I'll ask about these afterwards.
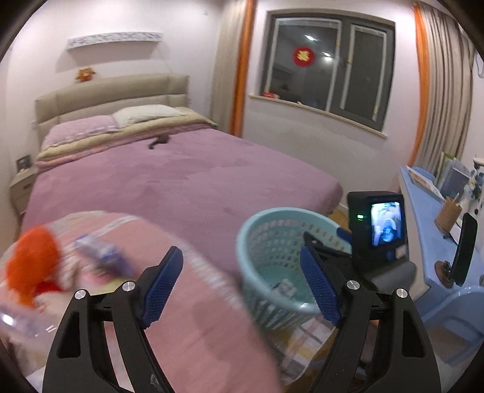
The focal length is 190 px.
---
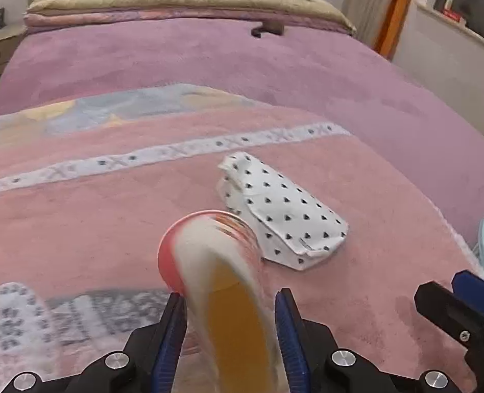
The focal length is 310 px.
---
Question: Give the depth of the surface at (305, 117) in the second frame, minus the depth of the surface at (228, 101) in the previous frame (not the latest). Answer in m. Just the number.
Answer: -1.86

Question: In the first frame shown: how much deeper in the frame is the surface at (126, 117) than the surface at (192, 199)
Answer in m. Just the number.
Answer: 0.56

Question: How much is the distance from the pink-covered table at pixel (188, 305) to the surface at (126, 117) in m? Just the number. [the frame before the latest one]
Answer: 1.67

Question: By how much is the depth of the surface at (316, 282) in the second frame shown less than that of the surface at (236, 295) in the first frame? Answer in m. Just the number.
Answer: 0.04

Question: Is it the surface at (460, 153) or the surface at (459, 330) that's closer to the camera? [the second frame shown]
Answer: surface at (459, 330)

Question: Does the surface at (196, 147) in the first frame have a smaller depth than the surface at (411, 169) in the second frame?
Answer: No.

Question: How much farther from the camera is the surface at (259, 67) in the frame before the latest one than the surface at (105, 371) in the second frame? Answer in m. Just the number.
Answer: 1.78

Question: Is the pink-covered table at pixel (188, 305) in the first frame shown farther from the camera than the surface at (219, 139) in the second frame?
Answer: No.

